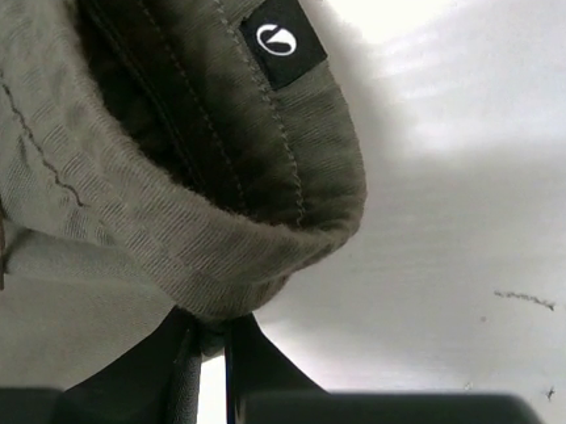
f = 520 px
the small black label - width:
1.4 cm
